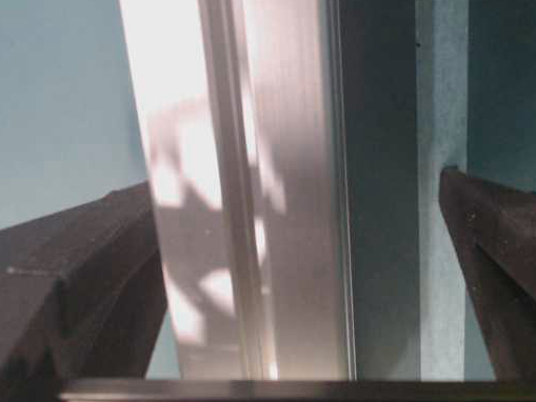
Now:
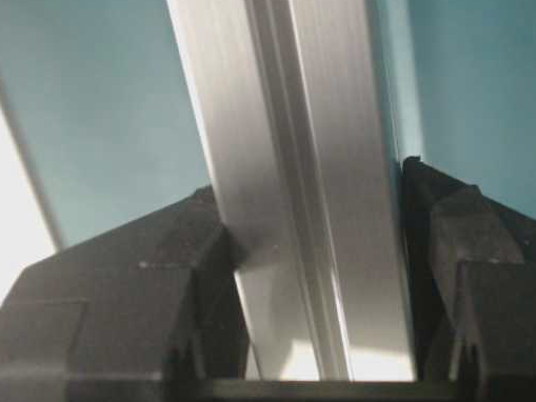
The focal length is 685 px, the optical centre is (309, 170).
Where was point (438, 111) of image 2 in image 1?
out of view
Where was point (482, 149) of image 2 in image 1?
out of view
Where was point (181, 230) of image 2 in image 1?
on the gripper
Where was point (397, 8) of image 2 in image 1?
[439, 289]
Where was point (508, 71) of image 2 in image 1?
out of view
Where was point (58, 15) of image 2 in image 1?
out of view
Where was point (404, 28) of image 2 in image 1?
[449, 332]
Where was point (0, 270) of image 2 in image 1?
out of view
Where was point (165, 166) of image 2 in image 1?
out of view
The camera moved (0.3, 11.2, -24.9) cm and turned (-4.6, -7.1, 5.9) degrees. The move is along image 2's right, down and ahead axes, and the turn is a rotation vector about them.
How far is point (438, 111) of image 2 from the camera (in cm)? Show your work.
Match in image 1: out of view, so can't triangulate
Depth by eye ≈ 44.6 cm
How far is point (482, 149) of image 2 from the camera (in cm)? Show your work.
Match in image 1: out of view, so can't triangulate
Depth by eye ≈ 45.3 cm
